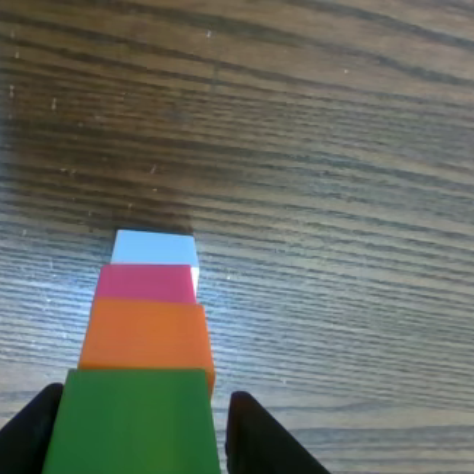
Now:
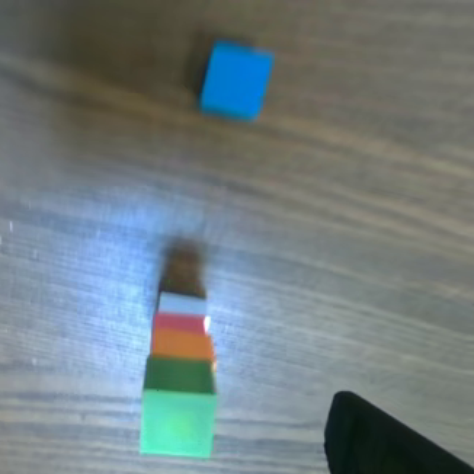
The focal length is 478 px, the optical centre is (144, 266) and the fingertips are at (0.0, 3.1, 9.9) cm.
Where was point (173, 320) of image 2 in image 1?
[139, 270]
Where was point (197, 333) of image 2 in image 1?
[179, 286]
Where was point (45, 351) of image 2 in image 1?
out of view
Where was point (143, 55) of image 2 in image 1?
out of view
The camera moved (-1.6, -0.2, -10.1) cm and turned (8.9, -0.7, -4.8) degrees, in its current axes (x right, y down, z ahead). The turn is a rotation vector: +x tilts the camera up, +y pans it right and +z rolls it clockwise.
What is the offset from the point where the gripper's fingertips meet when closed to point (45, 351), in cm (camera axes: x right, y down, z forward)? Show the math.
Match in image 1: out of view, so can't triangulate
Estimated depth ≈ 27.4 cm
Right of the camera = (x - centre x) × depth / focal length = (45 - 144) × 27.4 / 478 = -5.7 cm
Down from the camera = (y - centre y) × depth / focal length = (351 - 266) × 27.4 / 478 = 4.9 cm
Offset = (right, down, depth) - fingertips = (-5.7, 4.9, 27.4) - (0.0, 3.1, 9.9) = (-5.7, 1.8, 17.5) cm
If I closed now, would that point be between the fingertips? no
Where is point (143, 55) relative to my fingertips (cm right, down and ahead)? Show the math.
Match in image 1: out of view, so can't triangulate
Estimated depth ≈ 22.8 cm
Right of the camera = (x - centre x) × depth / focal length = (143 - 144) × 22.8 / 478 = 0.0 cm
Down from the camera = (y - centre y) × depth / focal length = (55 - 266) × 22.8 / 478 = -10.1 cm
Offset = (right, down, depth) - fingertips = (0.0, -10.1, 22.8) - (0.0, 3.1, 9.9) = (0.0, -13.2, 12.9) cm
If I closed now, would that point be between the fingertips? no
